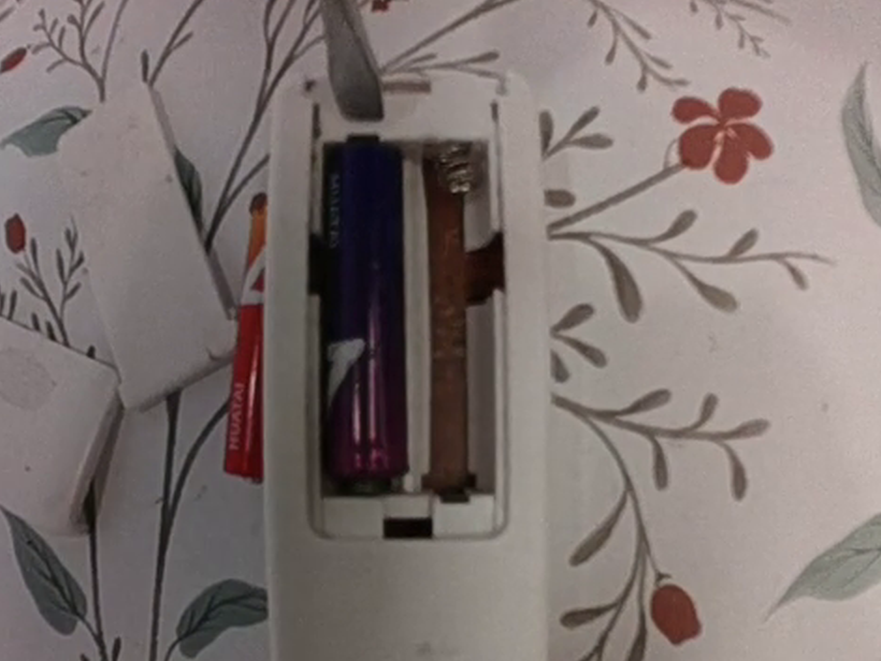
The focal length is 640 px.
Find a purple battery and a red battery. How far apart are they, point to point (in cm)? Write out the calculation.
Purple battery: at (365, 437), depth ≈ 7.6 cm
Red battery: at (245, 414), depth ≈ 9.7 cm
Offset in the image plane ≈ 2.0 cm
Depth offset = 9.7 - 7.6 = 2.1 cm
Distance = √(offset in the image plane² + depth offset²) = √(2.0² + 2.1²) = 2.9 cm
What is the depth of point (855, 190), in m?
0.084
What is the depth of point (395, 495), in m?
0.077
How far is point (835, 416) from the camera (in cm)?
8.6
